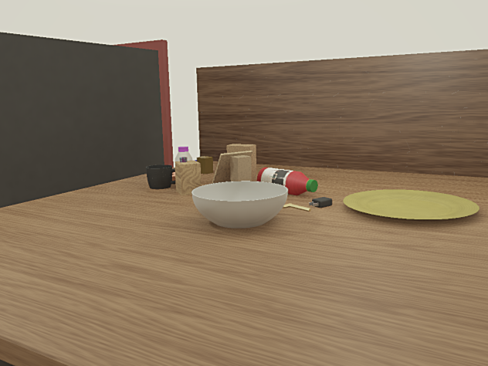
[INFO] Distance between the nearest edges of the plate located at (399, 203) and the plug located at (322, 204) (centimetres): 2.4
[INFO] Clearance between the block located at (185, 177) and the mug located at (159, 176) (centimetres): 3.4
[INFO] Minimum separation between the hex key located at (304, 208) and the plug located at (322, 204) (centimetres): 1.8
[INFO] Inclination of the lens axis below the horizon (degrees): 11
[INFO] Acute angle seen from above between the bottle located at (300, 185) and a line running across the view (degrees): 46
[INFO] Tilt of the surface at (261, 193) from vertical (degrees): 24
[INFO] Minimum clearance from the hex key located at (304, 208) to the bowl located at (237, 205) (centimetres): 5.0
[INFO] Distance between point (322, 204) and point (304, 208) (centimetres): 4.6
